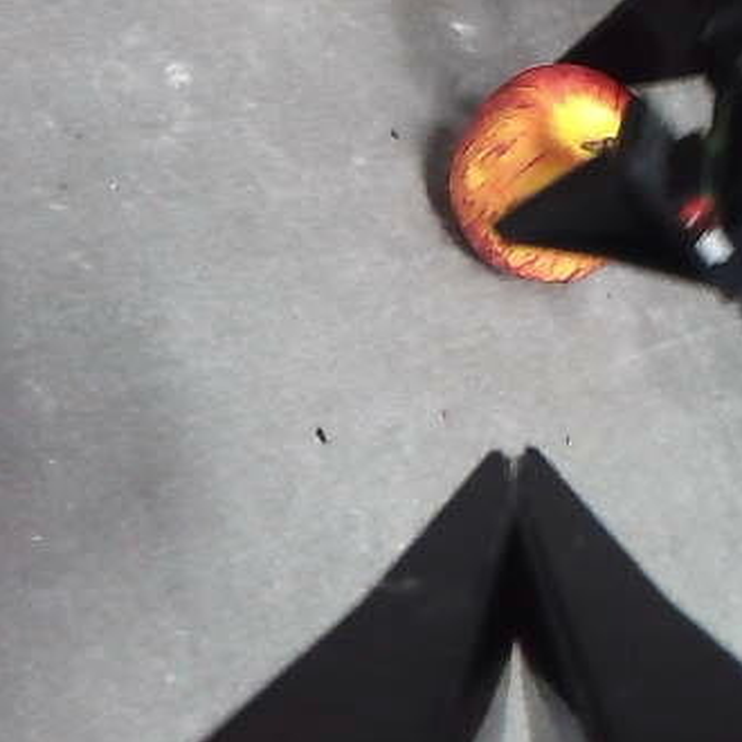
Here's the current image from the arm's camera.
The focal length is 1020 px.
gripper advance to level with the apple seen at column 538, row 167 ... 22cm.
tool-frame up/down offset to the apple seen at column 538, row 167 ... 3cm down.
